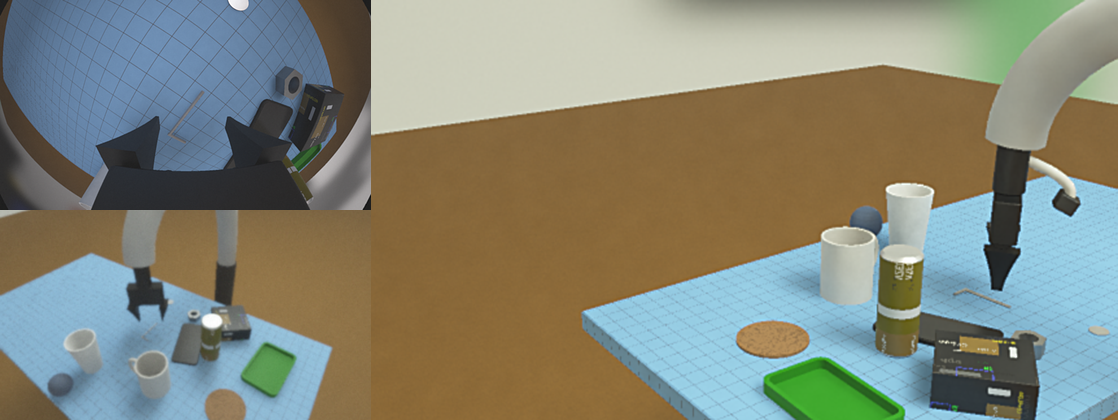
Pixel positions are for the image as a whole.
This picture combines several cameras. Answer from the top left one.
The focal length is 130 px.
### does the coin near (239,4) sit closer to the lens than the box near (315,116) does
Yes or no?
Yes.

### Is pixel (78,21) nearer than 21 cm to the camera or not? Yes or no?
Yes.

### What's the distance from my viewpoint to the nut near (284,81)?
From the viewpoint of this photo, the nut near (284,81) is 12.4 cm away.

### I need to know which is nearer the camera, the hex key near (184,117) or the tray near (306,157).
The hex key near (184,117) and the tray near (306,157) differ in depth, and the closer of them is the hex key.

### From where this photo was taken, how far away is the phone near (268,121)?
Along the camera's viewing axis, the phone near (268,121) is 16.3 cm out.

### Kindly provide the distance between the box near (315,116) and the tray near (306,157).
The distance separating the box near (315,116) and the tray near (306,157) is roughly 24.4 cm.

